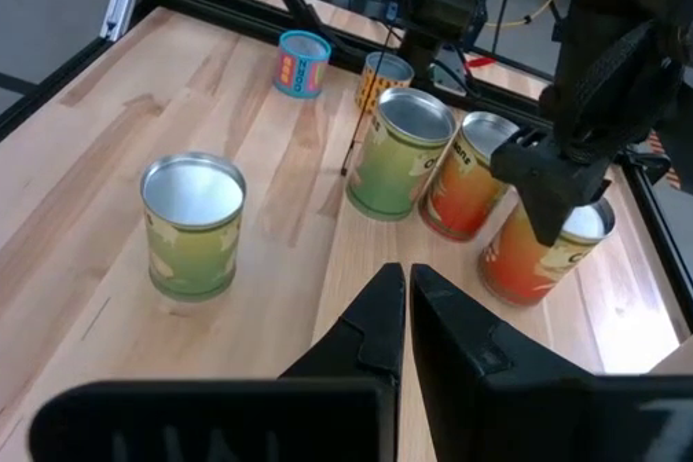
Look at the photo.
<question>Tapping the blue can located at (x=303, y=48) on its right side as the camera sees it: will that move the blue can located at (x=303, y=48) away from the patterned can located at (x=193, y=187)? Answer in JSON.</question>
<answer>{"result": "no"}</answer>
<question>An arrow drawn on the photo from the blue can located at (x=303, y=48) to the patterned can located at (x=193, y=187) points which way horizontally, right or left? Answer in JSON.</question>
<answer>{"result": "left"}</answer>
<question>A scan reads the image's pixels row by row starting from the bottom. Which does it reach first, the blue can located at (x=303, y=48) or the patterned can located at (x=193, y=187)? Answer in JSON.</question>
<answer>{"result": "the patterned can"}</answer>
